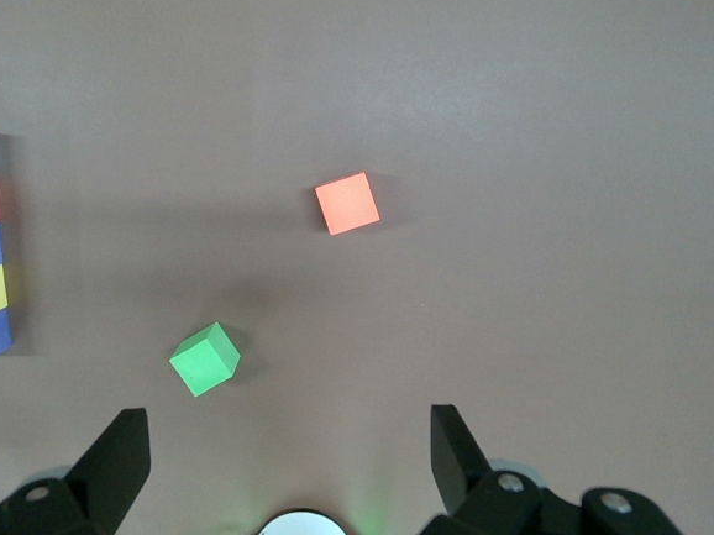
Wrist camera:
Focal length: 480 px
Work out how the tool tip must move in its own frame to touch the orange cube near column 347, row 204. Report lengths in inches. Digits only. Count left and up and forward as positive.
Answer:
[-2, 2, 16]
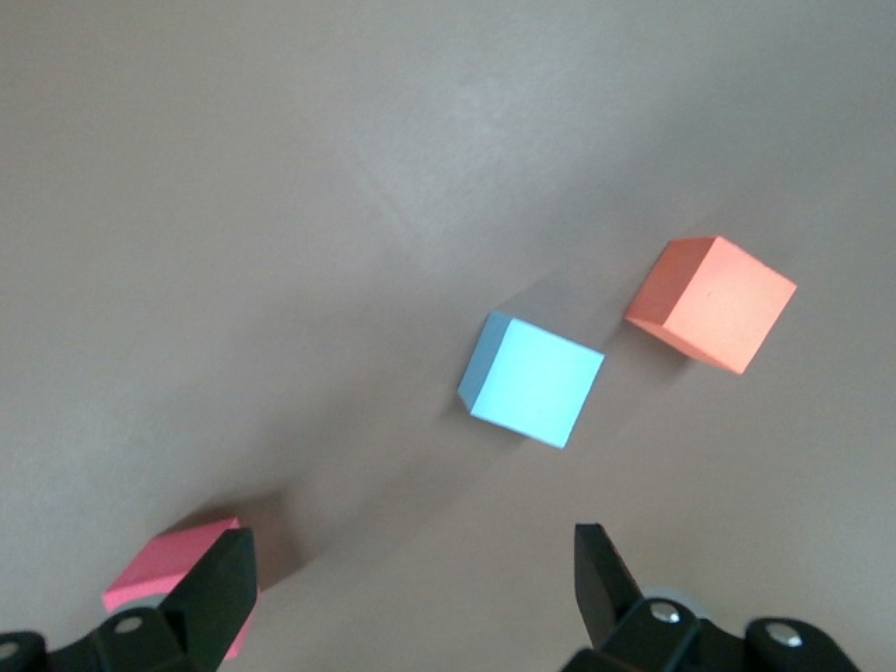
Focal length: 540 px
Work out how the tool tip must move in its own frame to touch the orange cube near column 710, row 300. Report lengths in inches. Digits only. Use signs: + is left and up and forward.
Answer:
[-6, 3, 6]
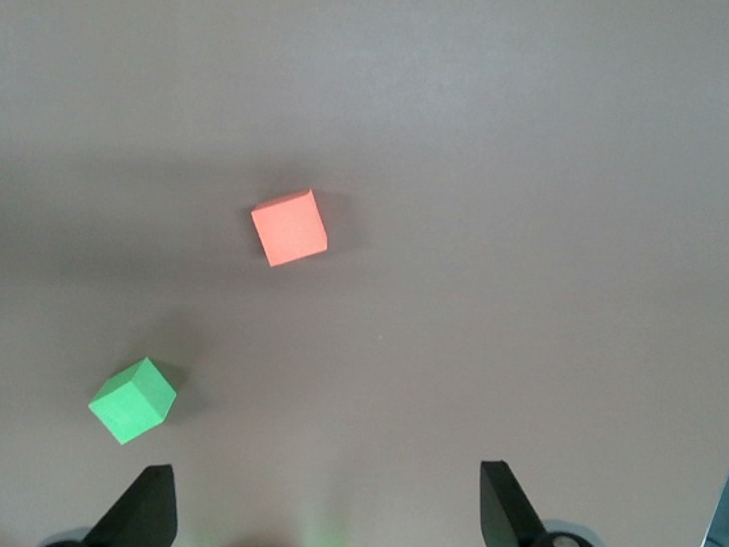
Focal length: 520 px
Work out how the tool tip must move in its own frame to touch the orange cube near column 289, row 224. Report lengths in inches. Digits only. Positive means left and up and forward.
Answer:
[2, 3, 15]
